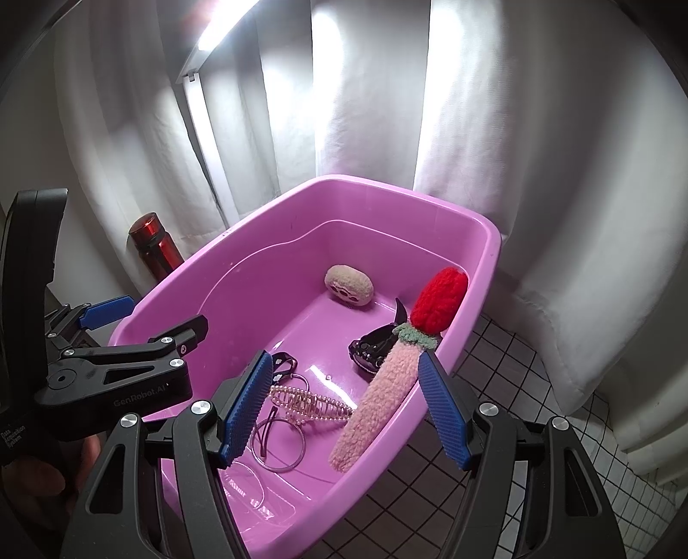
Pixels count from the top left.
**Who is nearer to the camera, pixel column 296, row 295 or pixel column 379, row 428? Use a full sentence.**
When pixel column 296, row 295 and pixel column 379, row 428 are compared by distance to the camera, the closer is pixel column 379, row 428.

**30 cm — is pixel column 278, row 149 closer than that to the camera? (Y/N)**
N

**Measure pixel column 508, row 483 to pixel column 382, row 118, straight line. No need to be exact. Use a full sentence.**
distance from pixel column 508, row 483 to pixel column 382, row 118 is roughly 36 cm

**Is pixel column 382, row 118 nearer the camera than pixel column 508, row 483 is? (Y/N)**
N

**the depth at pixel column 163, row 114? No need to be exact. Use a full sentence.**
In camera coordinates, pixel column 163, row 114 has a depth of 29 cm.

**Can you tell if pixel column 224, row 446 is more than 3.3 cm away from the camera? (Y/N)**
Y

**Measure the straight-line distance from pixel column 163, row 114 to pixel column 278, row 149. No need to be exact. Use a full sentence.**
A string stretched from pixel column 163, row 114 to pixel column 278, row 149 would measure 23 cm.

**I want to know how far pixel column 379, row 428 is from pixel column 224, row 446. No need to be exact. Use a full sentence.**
The distance from pixel column 379, row 428 to pixel column 224, row 446 is 13 cm.

